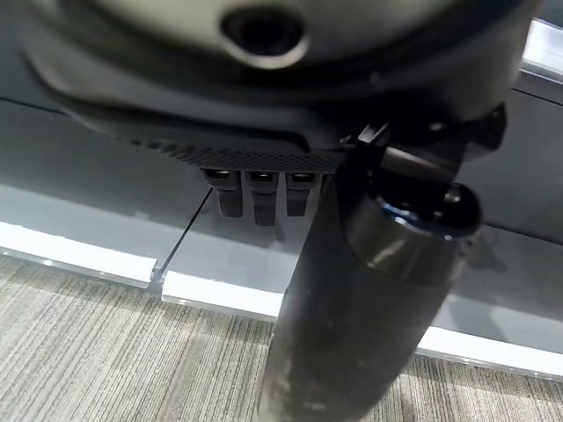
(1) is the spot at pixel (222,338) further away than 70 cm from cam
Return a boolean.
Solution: False
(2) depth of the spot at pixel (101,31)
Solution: Approximately 4 cm.
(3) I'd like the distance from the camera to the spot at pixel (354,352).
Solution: Approximately 7 cm.
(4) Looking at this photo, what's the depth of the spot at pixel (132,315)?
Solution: Approximately 44 cm.
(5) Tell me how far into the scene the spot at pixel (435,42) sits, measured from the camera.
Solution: Approximately 4 cm.
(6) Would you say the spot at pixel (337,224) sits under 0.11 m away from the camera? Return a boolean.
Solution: True
